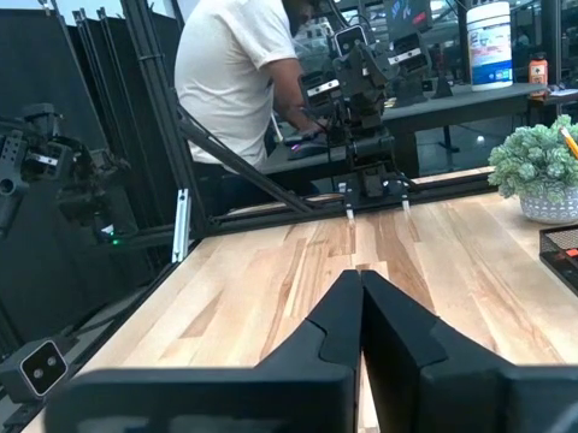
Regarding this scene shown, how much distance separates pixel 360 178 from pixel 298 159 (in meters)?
0.400

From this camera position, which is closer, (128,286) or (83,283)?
(83,283)

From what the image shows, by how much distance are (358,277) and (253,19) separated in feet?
3.626

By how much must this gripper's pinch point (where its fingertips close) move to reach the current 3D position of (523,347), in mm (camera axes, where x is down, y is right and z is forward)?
(94, 181, 211)

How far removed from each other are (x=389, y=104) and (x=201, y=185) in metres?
0.612

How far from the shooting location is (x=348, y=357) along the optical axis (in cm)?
6.0

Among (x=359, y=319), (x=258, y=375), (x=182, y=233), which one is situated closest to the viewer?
(x=258, y=375)

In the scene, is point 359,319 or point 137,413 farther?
point 359,319

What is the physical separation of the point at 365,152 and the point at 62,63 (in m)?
2.286

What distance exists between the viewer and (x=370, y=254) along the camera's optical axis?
56.6cm

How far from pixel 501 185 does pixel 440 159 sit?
270.2 centimetres

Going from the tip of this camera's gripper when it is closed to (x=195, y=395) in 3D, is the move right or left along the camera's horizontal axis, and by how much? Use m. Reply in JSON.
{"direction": "left", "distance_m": 0.030}

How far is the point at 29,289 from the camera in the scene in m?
2.077

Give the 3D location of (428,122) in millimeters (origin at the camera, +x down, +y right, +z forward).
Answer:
(-243, 359, 976)

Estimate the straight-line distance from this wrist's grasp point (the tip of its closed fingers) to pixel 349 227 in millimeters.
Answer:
583

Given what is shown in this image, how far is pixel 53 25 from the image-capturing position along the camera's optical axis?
232.0 centimetres

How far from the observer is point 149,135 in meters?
2.703

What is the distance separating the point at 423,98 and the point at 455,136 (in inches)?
100.41

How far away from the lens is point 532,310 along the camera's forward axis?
35.7 centimetres

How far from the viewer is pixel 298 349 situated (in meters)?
0.063

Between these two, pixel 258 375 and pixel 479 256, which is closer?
pixel 258 375

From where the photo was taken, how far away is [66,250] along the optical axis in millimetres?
2259

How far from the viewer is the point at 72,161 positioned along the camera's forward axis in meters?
0.757

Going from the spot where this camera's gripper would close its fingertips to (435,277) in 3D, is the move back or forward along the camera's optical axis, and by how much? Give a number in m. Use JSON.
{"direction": "forward", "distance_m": 0.354}

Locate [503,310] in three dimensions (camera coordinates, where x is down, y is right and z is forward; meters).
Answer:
(0.095, 0.215, 0.371)

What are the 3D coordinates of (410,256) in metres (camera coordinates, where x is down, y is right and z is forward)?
(0.056, 0.168, 0.528)

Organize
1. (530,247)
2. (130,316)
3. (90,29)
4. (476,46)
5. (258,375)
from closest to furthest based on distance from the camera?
(258,375) < (530,247) < (130,316) < (476,46) < (90,29)
